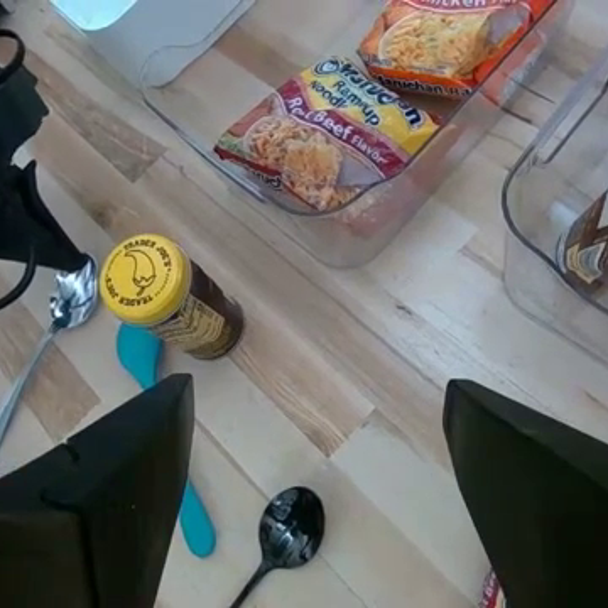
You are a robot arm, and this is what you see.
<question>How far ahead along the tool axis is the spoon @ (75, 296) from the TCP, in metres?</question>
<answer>0.298</answer>
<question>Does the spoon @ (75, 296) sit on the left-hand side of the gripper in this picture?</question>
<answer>Yes.</answer>
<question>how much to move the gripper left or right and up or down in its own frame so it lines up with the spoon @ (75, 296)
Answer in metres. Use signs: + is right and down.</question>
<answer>(-0.160, 0.083)</answer>
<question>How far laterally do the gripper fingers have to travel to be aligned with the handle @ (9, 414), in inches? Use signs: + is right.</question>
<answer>-8.2</answer>
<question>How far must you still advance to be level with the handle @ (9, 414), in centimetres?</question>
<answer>26.3</answer>
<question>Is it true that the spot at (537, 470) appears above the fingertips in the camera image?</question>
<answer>No.</answer>
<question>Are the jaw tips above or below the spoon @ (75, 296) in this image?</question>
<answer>Below.</answer>
